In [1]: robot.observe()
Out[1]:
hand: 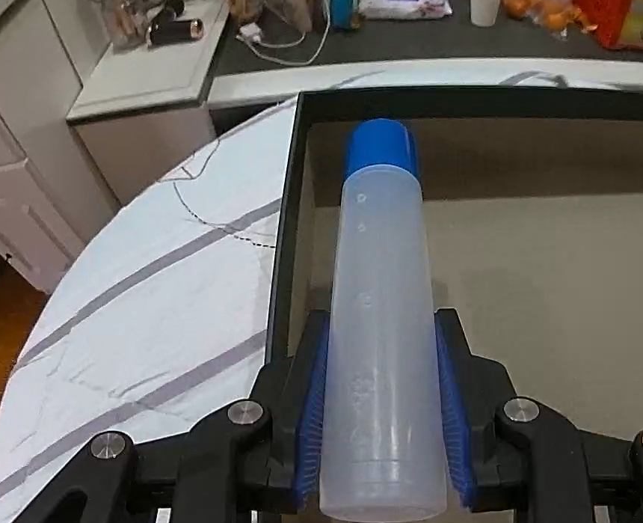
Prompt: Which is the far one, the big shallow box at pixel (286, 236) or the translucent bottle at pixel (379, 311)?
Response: the big shallow box

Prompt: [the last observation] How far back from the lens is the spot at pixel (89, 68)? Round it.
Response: 33 inches

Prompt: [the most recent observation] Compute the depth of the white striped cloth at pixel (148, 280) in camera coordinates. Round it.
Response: 9 inches

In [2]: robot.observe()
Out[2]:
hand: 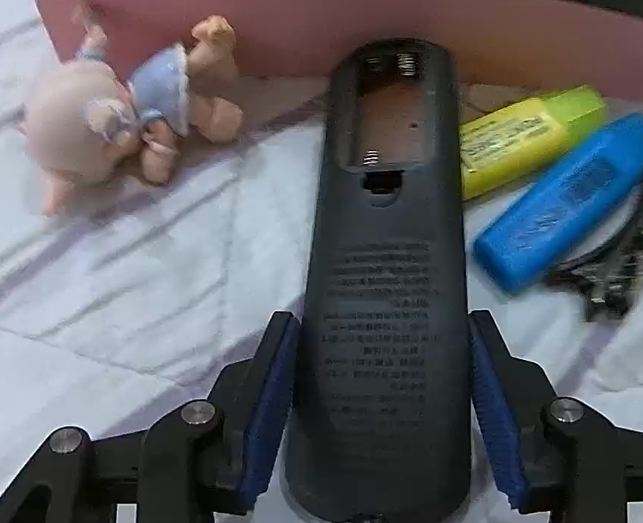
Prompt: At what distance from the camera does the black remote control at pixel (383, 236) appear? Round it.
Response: 5 inches

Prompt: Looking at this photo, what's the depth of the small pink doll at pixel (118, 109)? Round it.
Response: 5 inches

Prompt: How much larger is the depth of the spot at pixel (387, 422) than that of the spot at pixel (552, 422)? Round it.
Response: 1 inch

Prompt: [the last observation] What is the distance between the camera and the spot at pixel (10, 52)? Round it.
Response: 6 inches

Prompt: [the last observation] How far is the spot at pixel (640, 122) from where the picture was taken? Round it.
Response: 6 inches

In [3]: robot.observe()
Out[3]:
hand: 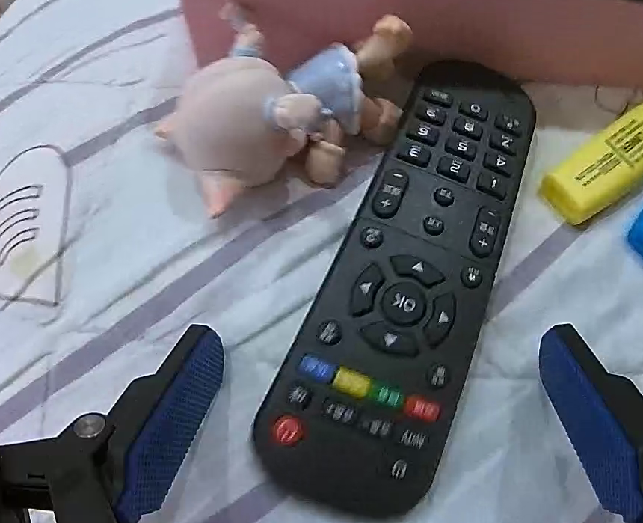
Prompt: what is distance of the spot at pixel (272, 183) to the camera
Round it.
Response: 6 inches

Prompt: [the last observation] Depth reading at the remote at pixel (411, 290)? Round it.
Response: 5 inches

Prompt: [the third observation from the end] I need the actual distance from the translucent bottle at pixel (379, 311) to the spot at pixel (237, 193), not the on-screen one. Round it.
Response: 6 inches

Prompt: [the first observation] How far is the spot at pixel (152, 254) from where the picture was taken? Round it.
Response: 9 inches

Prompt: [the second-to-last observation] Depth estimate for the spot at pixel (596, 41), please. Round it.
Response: 6 inches

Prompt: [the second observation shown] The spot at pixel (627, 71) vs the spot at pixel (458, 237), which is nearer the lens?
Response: the spot at pixel (458, 237)

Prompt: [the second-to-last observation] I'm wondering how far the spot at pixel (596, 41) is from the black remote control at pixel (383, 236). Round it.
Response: 5 inches

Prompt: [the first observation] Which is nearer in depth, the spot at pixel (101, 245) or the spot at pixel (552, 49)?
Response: the spot at pixel (101, 245)

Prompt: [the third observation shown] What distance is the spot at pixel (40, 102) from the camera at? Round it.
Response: 6 inches

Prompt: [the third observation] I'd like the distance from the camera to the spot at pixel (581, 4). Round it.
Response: 5 inches

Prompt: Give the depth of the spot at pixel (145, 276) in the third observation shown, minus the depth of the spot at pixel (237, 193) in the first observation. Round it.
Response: -4 inches

